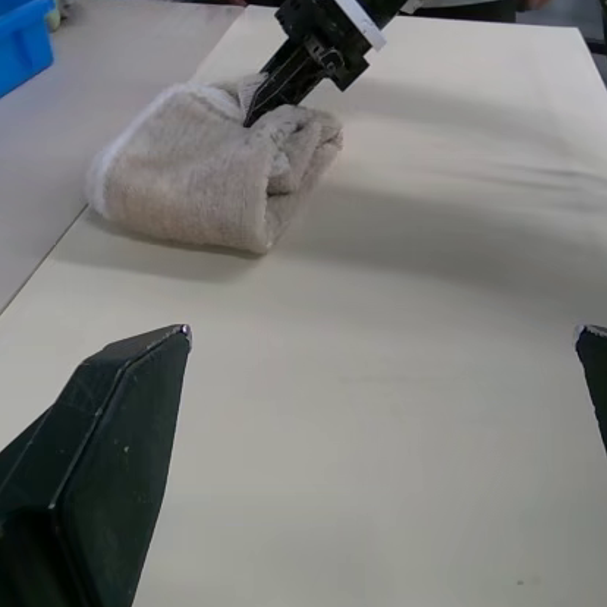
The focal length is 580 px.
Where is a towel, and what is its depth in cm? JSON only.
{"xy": [188, 176], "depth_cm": 33.3}
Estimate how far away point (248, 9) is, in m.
0.683
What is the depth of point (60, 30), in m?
0.618
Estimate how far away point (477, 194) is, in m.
0.391
